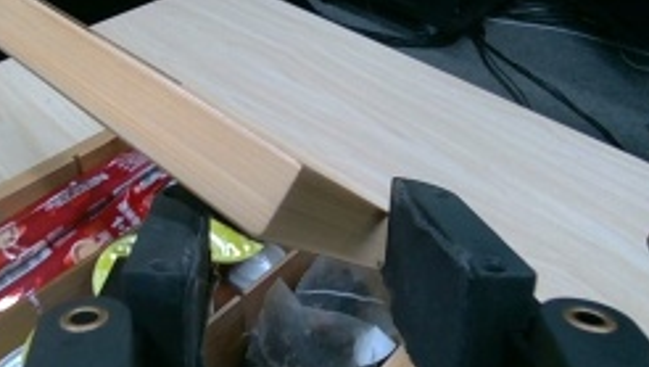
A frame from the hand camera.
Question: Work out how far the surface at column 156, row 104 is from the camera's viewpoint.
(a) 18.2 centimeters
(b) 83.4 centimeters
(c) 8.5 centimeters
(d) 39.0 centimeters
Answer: c

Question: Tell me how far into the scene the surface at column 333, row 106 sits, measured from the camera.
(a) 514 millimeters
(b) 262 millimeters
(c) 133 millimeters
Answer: a

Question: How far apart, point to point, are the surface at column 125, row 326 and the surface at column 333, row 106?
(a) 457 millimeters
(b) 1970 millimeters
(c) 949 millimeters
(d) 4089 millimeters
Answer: a

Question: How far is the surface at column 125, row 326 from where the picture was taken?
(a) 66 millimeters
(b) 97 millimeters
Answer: a

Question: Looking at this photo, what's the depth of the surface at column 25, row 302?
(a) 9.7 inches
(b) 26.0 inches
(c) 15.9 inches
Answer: a

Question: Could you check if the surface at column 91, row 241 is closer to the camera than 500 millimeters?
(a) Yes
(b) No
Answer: a

